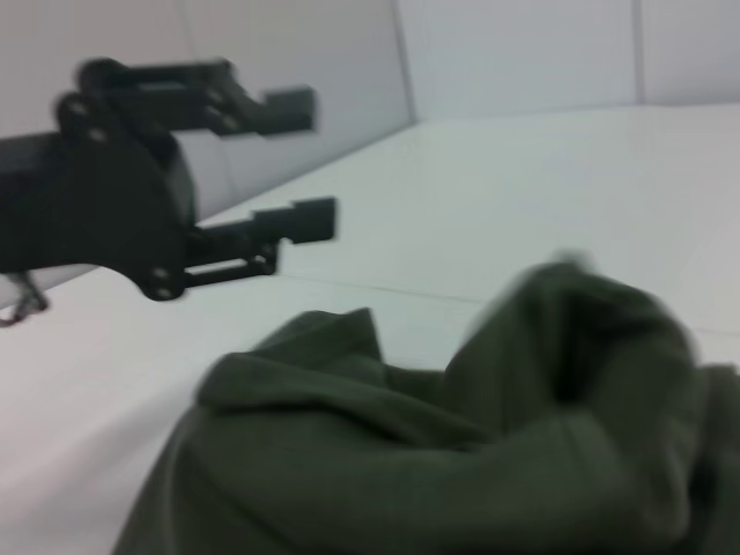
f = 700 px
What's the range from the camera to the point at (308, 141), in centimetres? 109.9 cm.
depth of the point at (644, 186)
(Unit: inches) 26.8 in.
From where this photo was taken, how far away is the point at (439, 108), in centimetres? 121.6 cm.
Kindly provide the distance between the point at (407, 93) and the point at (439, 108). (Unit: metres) 0.067 m.
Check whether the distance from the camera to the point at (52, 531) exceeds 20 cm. Yes.
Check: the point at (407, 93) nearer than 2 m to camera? Yes.
